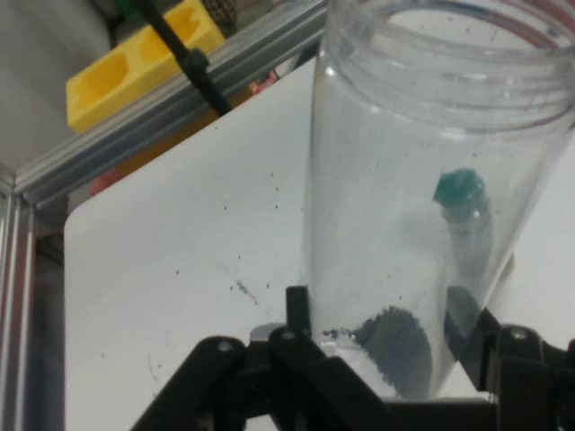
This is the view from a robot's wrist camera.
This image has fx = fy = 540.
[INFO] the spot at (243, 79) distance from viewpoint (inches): 36
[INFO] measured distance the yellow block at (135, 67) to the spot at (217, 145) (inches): 14
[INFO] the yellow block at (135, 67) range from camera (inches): 38
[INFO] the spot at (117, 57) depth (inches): 40
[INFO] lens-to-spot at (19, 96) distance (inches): 50
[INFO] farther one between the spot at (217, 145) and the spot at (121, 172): spot at (121, 172)
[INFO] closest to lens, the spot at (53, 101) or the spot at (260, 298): spot at (260, 298)
